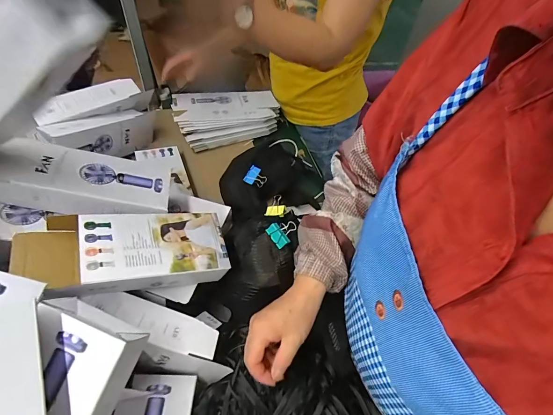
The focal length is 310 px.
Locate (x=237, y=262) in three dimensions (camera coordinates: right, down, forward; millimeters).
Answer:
(-67, 94, 533)

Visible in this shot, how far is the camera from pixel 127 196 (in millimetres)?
451

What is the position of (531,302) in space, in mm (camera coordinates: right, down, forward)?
(140, 52, 170)

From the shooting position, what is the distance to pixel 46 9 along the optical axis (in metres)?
0.278

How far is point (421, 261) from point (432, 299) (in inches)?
1.14

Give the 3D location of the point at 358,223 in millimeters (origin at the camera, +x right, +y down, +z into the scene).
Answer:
(107, 21, 403)

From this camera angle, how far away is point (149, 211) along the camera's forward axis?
0.459 meters

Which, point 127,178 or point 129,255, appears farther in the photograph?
point 127,178

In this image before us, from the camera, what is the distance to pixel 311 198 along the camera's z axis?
2.461 feet

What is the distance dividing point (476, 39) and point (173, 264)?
0.395 metres

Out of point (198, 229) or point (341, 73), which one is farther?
point (341, 73)

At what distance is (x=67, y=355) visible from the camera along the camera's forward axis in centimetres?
28.6

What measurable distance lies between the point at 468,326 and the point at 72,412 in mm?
332

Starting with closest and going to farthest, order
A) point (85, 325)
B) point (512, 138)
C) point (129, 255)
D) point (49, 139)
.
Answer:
point (512, 138)
point (85, 325)
point (129, 255)
point (49, 139)

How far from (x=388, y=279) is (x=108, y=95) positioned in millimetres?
681

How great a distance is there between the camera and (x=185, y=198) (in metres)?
0.573

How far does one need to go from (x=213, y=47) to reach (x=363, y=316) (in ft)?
2.520

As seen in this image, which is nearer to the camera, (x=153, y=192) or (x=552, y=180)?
(x=552, y=180)

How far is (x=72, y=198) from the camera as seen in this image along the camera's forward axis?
16.54 inches

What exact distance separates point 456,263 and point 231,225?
43.0 centimetres

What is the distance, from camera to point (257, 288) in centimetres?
50.9

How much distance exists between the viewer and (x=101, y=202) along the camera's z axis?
434 mm

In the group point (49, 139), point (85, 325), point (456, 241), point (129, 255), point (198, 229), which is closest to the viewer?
point (456, 241)
